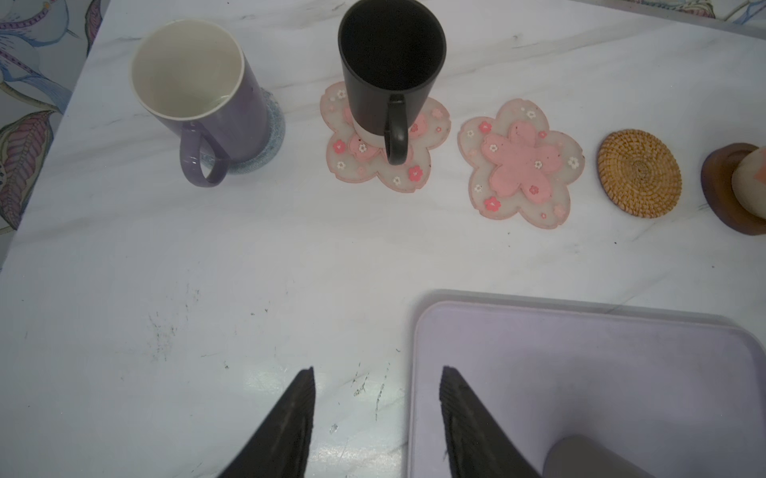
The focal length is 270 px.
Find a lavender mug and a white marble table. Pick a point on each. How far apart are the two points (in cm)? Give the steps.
Lavender mug: at (231, 112), depth ≈ 21.6 cm
White marble table: at (166, 290), depth ≈ 26.2 cm
Offset across the image ≈ 16.9 cm
Depth offset = 26.2 - 21.6 = 4.6 cm
Distance = √(offset across the image² + depth offset²) = √(16.9² + 4.6²) = 17.5 cm
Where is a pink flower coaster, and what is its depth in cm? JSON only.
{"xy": [344, 163], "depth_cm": 30.1}
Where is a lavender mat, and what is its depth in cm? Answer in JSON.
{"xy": [581, 373], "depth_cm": 27.3}
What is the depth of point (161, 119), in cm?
20.3
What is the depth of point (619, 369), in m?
0.28
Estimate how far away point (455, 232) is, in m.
0.29
